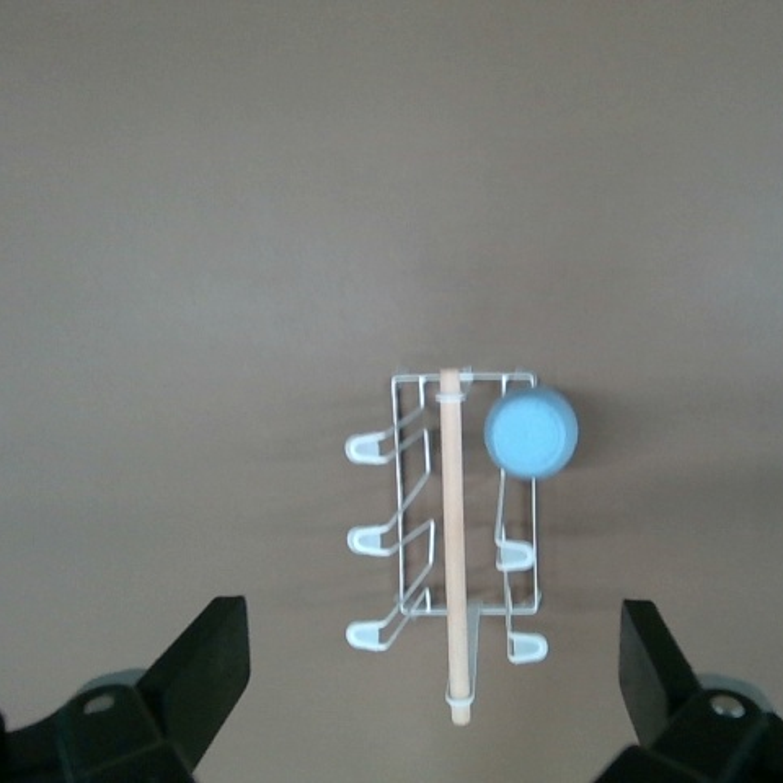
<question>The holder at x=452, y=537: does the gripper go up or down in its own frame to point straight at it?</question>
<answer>down</answer>
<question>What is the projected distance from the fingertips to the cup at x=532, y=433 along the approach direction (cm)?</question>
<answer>27.8 cm</answer>
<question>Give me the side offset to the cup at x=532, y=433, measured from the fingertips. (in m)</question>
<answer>0.051 m to the right</answer>
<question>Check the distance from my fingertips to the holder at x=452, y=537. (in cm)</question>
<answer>27.1 cm</answer>
